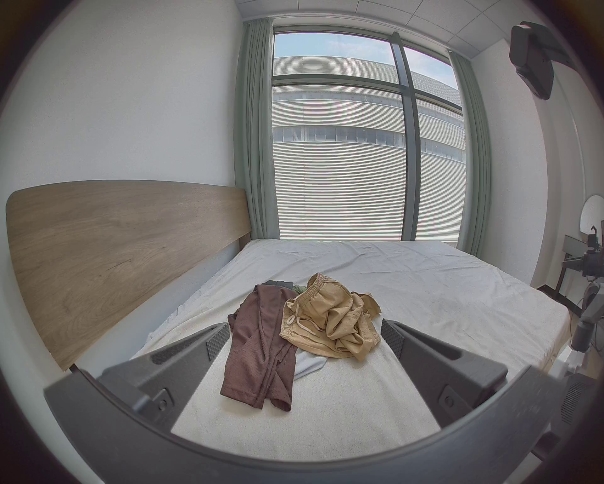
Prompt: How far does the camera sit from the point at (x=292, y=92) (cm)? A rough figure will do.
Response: 129 centimetres, roughly.

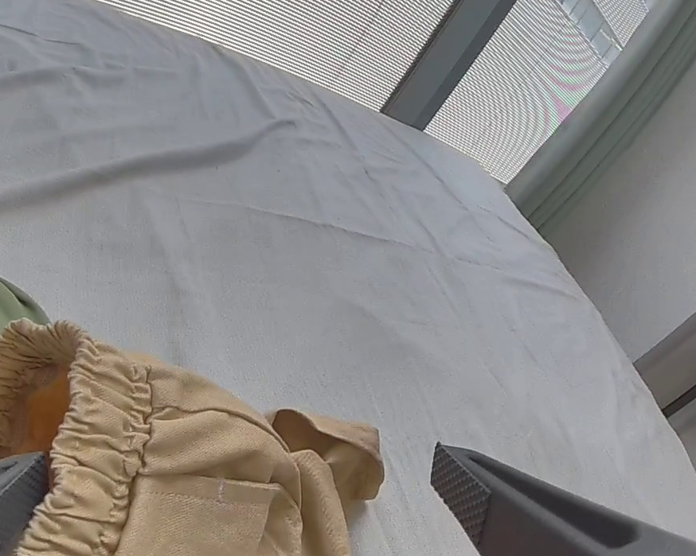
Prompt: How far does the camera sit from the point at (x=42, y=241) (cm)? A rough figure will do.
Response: 26 centimetres, roughly.

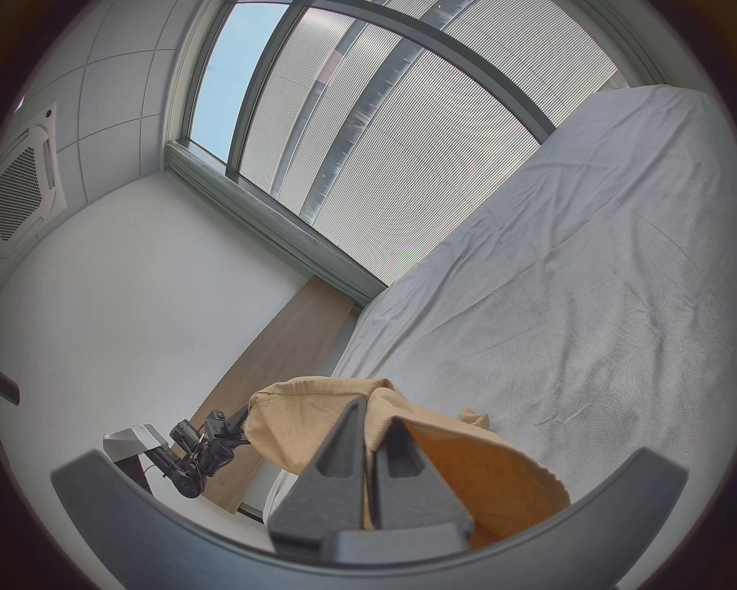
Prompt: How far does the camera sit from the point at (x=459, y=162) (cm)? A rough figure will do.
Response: 89 centimetres, roughly.

